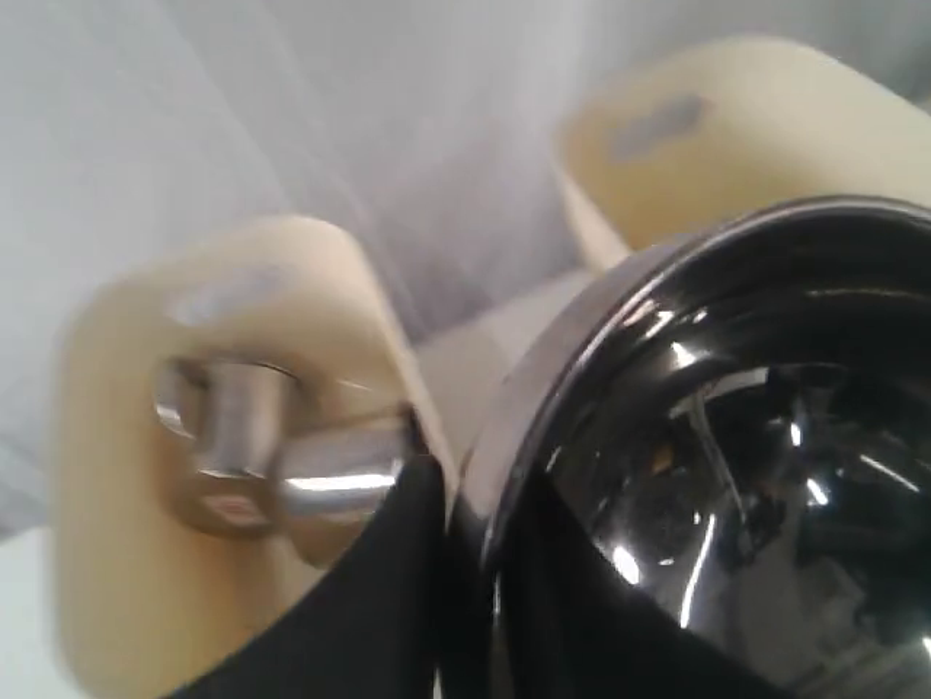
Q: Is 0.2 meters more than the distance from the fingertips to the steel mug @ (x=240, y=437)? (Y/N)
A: N
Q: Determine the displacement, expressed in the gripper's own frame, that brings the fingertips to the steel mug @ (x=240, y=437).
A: 0.138 meters to the left; 0.153 meters down; 0.287 meters forward
